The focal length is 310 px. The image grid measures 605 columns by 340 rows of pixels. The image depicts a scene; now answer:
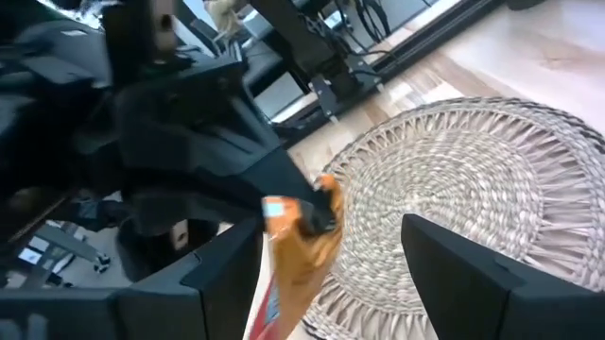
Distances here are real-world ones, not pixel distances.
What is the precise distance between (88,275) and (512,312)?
3882mm

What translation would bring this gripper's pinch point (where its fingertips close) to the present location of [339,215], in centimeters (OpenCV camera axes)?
(0.3, -0.2, 0.6)

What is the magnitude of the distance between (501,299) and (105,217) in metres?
0.782

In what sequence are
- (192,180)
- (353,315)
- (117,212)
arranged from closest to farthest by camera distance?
(192,180), (353,315), (117,212)

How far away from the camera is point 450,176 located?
36.3 cm

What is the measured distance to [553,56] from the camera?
398 millimetres

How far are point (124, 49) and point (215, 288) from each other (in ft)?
0.279

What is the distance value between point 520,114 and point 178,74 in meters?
0.396

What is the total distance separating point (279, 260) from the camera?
0.092 m

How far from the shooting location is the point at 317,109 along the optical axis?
25.65 inches

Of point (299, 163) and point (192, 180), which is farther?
point (299, 163)

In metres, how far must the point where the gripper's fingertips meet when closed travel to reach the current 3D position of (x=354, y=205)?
0.323

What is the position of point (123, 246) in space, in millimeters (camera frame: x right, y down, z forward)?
(-91, 38, 155)

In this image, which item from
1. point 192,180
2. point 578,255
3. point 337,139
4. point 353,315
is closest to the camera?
point 192,180

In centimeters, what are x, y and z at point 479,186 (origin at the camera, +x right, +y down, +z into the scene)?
(19.1, 1.6, 33.2)

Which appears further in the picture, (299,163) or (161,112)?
(299,163)

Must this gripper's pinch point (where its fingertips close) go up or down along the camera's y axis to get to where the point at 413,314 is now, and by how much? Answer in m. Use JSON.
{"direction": "down", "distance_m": 0.116}

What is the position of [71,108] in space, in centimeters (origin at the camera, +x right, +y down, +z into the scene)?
(-8.2, -2.2, 10.8)

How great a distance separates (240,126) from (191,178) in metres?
0.029

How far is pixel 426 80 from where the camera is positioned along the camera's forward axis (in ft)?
1.725

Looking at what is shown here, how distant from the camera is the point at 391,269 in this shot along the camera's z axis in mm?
329

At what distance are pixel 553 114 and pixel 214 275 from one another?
0.414 meters

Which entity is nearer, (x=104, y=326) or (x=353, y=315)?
(x=104, y=326)

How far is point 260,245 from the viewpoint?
3.90 inches

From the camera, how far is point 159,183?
0.124m

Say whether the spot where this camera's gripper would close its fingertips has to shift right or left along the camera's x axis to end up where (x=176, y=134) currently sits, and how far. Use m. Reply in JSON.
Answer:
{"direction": "left", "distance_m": 0.054}

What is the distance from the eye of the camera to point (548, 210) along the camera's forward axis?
276 mm
